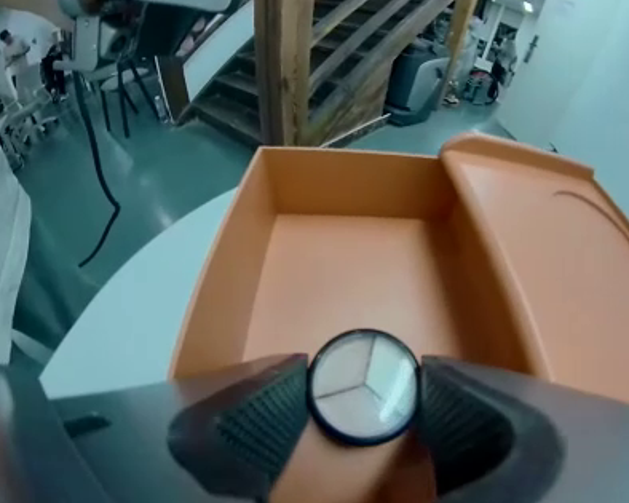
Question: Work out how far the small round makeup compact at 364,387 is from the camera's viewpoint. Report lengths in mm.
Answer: 103 millimeters

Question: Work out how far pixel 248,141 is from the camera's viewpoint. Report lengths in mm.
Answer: 1502 millimeters

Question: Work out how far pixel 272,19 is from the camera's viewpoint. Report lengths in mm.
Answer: 623 millimeters

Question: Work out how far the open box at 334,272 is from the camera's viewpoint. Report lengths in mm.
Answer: 149 millimeters

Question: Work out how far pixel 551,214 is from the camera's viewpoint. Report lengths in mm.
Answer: 88 millimeters

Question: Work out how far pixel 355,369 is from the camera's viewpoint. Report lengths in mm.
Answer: 106 millimeters

